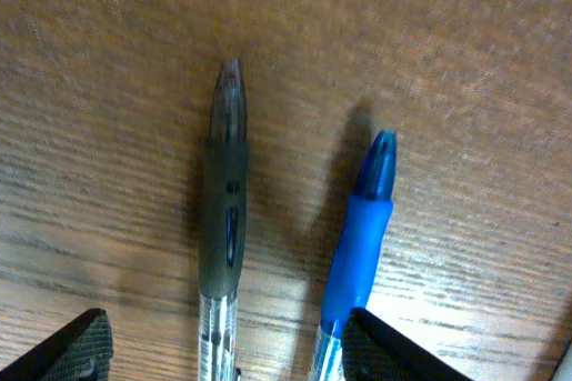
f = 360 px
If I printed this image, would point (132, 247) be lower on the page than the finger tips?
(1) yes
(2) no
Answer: (2)
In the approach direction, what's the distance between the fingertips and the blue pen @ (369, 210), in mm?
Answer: 9 millimetres
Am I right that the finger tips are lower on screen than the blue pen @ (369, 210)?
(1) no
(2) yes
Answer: (2)
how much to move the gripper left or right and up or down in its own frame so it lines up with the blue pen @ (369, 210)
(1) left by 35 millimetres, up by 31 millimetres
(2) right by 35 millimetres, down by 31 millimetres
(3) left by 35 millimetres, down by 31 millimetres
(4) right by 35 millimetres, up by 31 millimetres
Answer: (4)
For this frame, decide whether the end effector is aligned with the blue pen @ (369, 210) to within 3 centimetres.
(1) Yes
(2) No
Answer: (2)
